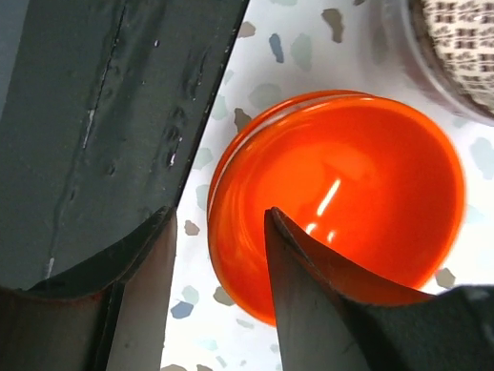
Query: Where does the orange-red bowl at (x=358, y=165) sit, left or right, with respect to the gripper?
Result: right
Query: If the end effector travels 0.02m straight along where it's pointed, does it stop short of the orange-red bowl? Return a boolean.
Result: true
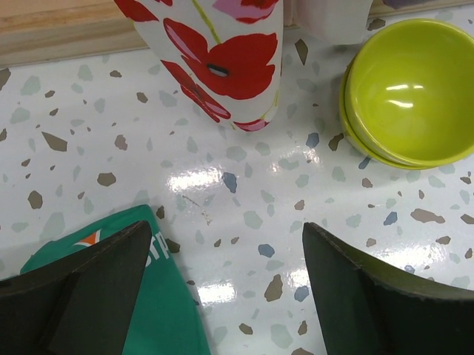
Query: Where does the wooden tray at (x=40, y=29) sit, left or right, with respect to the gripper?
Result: left
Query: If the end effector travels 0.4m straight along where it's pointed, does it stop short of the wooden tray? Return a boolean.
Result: false
